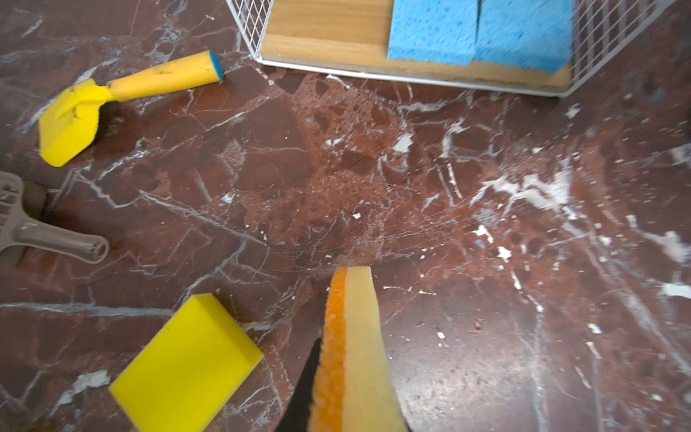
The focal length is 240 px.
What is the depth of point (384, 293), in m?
0.205
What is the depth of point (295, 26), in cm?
24.8
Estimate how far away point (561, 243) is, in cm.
20.3
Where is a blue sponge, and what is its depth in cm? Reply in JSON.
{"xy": [433, 26], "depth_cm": 21.9}
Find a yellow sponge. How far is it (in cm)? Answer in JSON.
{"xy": [188, 371], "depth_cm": 18.1}
